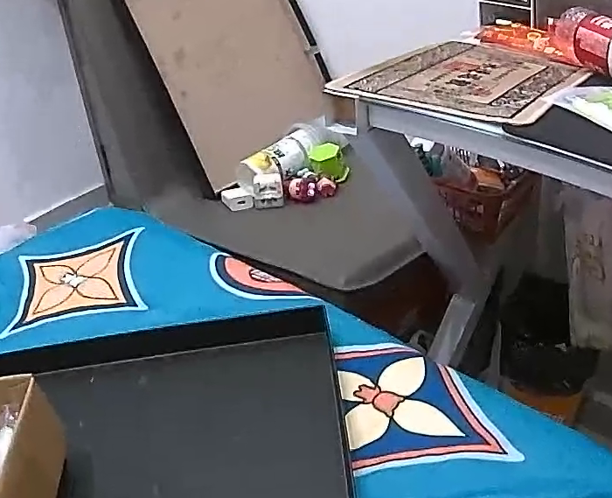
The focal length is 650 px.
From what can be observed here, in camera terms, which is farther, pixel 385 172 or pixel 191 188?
pixel 191 188

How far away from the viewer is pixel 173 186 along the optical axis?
0.967m

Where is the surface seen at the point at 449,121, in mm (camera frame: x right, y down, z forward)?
(111, -99, 488)

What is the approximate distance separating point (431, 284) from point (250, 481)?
0.458m

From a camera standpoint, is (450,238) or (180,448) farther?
(450,238)

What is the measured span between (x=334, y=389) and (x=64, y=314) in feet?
1.076

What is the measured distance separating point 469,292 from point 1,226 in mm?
1303

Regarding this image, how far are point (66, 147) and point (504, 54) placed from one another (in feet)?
4.639

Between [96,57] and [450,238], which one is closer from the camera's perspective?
[450,238]

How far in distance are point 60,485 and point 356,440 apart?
24.1cm

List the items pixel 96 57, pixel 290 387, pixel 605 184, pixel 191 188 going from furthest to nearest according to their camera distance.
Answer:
pixel 191 188 > pixel 96 57 > pixel 290 387 > pixel 605 184

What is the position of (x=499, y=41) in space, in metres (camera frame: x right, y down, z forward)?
(0.216, -0.231, 0.673)

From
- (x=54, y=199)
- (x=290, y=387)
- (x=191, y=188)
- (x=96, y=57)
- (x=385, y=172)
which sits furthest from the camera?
(x=54, y=199)

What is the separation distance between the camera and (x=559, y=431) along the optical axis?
48.0cm

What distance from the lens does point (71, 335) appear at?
64.8cm

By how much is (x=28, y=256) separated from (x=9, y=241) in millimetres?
768

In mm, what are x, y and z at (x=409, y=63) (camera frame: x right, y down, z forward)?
(104, -181, 615)

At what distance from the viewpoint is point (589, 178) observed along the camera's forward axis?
428 millimetres

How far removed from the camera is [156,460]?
48.8 cm

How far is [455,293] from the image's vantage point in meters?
0.875

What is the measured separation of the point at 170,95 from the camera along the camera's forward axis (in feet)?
3.000

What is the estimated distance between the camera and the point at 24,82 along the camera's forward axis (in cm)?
159.6

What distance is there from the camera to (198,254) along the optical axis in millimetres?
749
